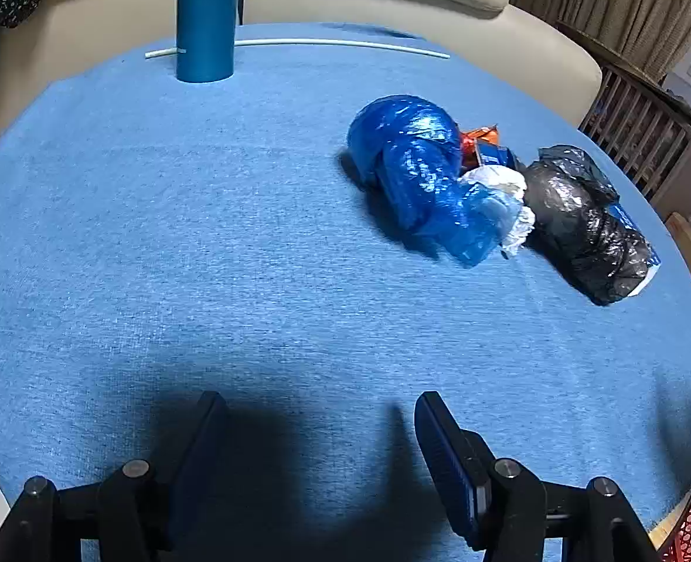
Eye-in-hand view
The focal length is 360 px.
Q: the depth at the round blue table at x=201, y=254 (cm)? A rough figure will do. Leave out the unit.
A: 17
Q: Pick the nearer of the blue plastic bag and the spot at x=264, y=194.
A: blue plastic bag
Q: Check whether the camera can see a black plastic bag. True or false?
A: True
